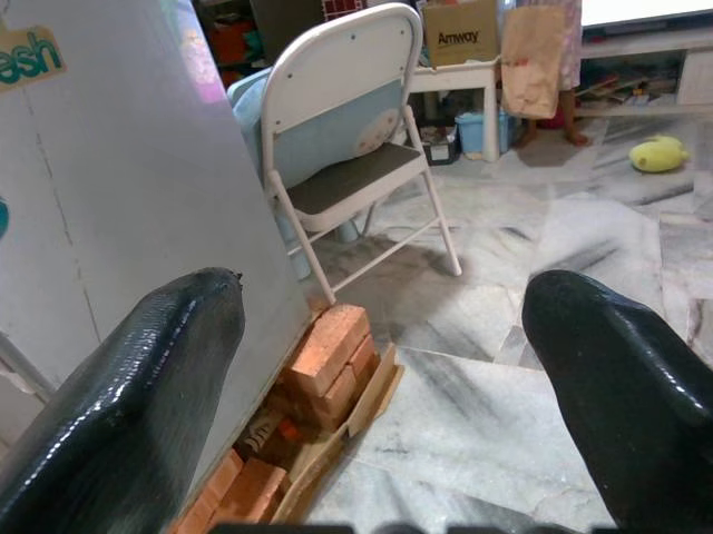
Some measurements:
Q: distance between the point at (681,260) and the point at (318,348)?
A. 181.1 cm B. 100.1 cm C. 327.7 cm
B
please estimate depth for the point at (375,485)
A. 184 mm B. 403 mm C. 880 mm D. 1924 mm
C
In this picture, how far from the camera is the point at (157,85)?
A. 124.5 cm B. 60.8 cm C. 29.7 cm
B
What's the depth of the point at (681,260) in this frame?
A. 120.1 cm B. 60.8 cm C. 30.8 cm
A
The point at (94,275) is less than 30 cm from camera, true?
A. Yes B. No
B
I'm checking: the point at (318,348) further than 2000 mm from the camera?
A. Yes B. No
B
